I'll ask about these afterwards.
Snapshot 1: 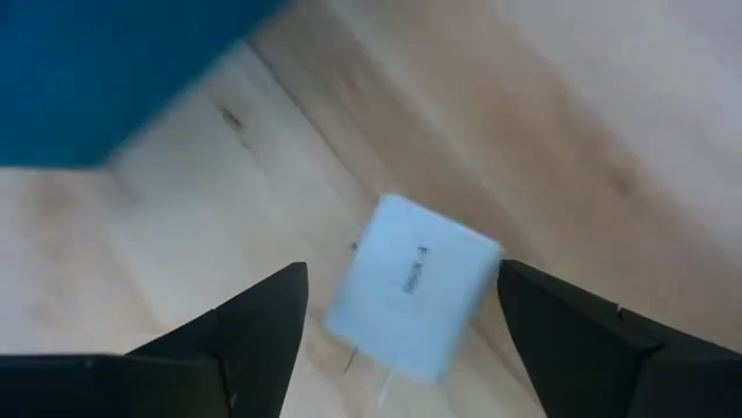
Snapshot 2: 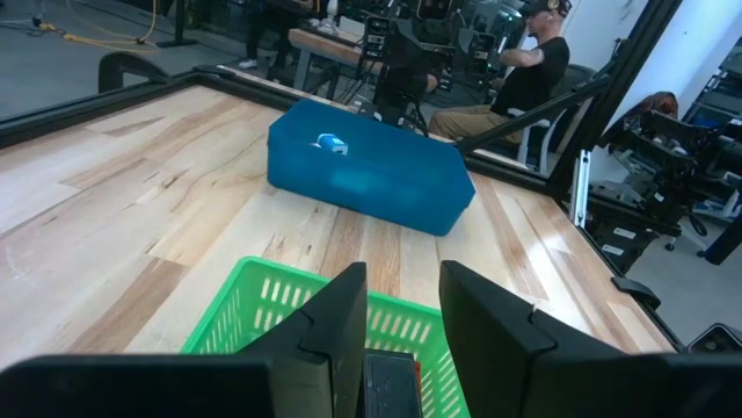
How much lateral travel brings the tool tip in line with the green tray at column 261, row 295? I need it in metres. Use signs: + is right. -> -0.088
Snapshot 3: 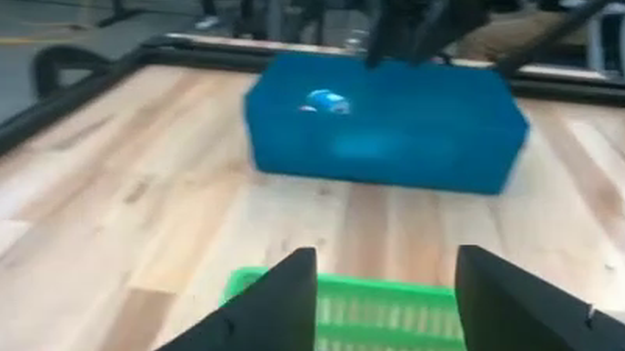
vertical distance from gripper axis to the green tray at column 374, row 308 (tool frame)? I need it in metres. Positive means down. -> 0.098
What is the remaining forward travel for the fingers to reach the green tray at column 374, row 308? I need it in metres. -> 0.130
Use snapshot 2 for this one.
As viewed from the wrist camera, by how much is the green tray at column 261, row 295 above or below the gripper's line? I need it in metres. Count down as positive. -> 0.086
